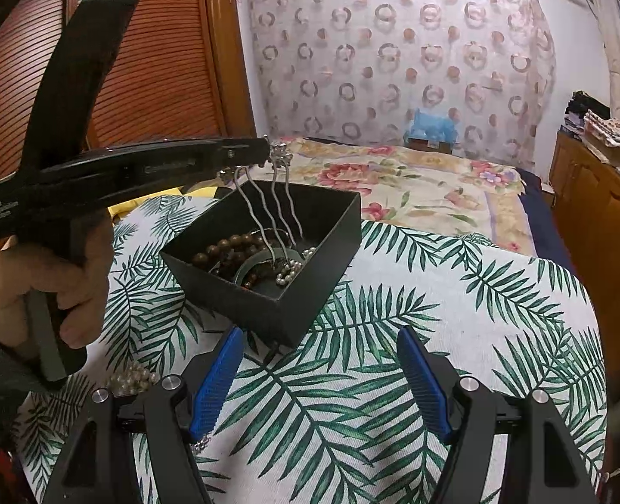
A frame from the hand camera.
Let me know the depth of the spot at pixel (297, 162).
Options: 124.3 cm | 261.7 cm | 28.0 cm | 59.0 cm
124.3 cm
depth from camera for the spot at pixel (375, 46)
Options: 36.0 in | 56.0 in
56.0 in
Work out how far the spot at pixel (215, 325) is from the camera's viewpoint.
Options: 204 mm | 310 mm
204 mm
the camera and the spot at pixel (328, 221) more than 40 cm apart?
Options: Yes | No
No
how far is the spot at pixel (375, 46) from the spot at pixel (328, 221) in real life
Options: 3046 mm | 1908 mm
1908 mm
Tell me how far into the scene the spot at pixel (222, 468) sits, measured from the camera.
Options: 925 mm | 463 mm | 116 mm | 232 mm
116 mm
